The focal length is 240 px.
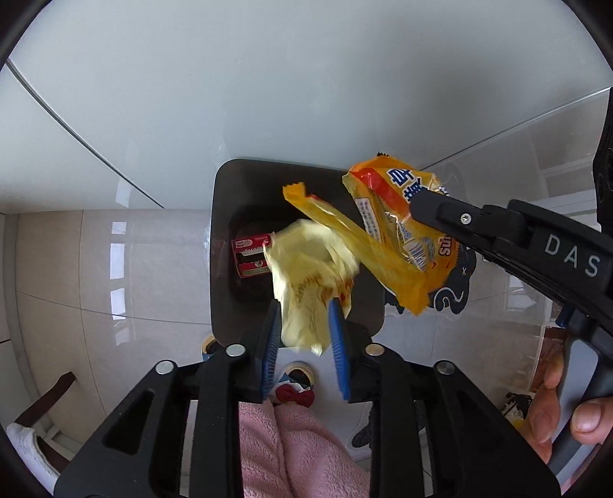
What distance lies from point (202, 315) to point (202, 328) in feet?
0.112

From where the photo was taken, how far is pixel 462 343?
0.808 m

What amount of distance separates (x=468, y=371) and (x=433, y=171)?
1.111 metres

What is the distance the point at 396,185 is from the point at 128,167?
12.02 inches

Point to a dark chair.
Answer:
(46, 402)

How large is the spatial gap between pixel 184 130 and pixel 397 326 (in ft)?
2.493

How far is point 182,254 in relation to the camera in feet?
1.764

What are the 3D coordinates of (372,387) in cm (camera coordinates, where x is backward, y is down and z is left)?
(-6.5, 4.6, -2.1)

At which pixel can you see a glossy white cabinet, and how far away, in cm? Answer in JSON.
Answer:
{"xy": [268, 77], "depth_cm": 11.8}

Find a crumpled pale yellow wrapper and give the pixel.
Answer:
(306, 276)

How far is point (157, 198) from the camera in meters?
0.379

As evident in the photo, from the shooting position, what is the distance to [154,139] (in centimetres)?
17.7

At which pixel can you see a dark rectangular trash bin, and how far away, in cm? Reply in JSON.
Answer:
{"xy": [230, 215], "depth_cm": 24.8}

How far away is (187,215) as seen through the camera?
0.541 meters

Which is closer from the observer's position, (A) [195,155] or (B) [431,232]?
(B) [431,232]

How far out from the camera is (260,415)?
0.391m

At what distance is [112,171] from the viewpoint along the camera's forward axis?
22.6 cm

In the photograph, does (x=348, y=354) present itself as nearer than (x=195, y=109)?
Yes

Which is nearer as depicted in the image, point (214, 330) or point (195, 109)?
point (195, 109)

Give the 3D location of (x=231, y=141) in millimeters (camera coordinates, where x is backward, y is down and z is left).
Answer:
(-202, -100, 71)

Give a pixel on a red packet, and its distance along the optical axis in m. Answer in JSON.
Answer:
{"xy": [251, 255], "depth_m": 0.330}

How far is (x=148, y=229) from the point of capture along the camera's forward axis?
511 mm
